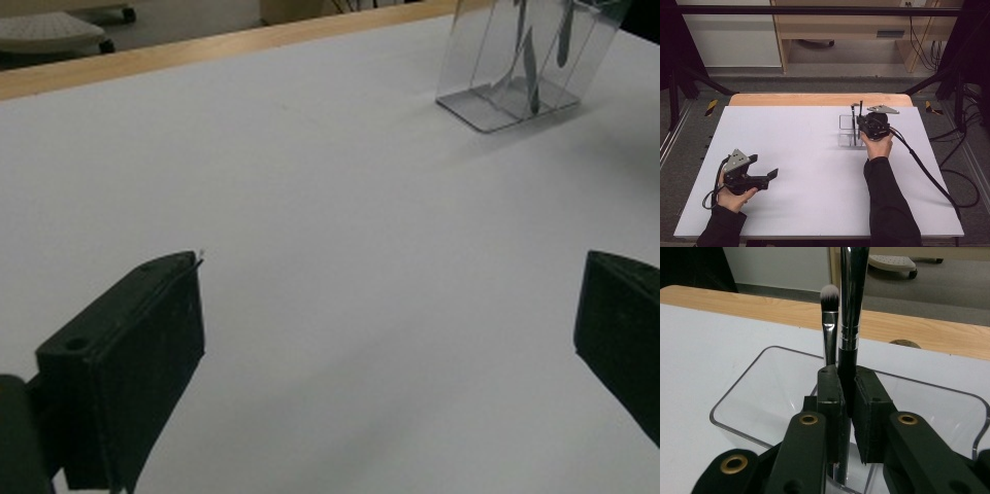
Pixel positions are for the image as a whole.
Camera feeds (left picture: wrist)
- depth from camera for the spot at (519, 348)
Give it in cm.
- 20.5 cm
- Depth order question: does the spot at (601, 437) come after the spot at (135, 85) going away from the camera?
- no
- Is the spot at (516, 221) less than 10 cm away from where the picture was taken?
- no
